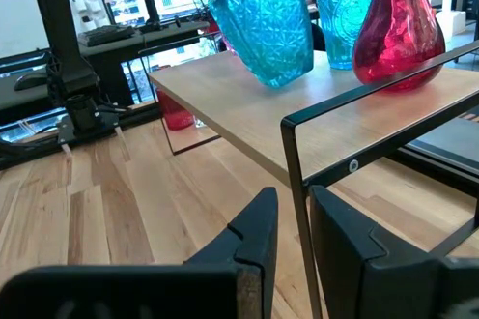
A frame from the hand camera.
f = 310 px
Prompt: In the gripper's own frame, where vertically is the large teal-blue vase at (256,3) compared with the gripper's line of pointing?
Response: Around 7.4 cm up, I think.

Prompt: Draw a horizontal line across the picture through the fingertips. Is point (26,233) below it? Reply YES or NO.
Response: YES.

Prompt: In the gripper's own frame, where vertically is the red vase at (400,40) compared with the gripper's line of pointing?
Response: Around 4.7 cm up, I think.

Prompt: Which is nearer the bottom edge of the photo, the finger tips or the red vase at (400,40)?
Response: The finger tips are nearer the bottom of the photo than the red vase at (400,40).

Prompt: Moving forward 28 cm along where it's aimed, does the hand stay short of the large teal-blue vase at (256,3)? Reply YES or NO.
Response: NO.

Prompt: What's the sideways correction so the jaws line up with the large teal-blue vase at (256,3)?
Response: 1.7 cm left, approximately.

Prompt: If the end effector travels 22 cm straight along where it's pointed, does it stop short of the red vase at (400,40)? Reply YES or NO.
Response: NO.

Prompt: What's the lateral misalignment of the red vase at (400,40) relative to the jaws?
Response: 8.8 cm right, more or less.

